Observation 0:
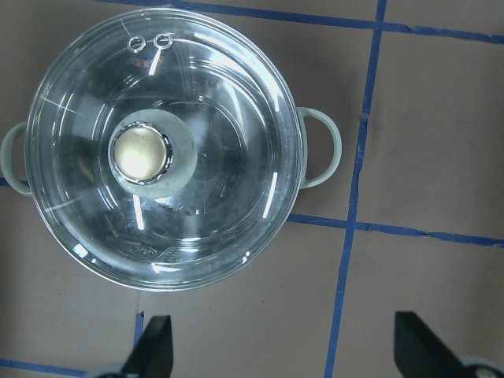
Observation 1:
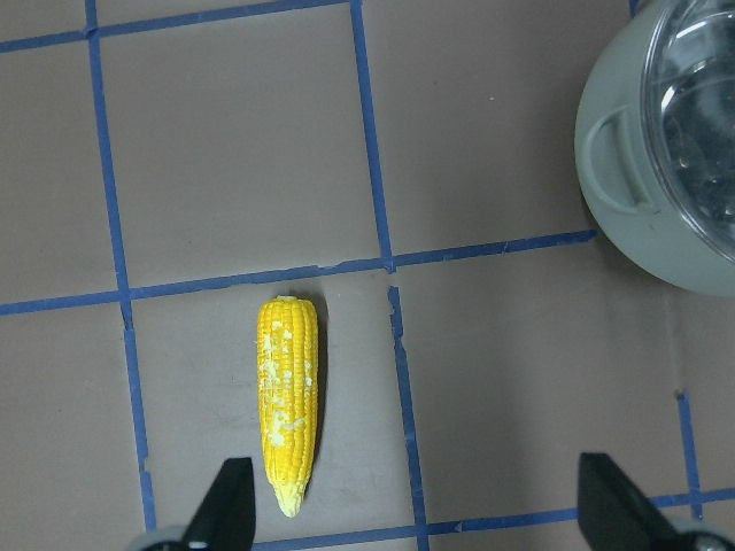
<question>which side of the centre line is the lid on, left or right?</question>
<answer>right</answer>
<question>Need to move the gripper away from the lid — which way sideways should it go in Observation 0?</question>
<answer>right</answer>
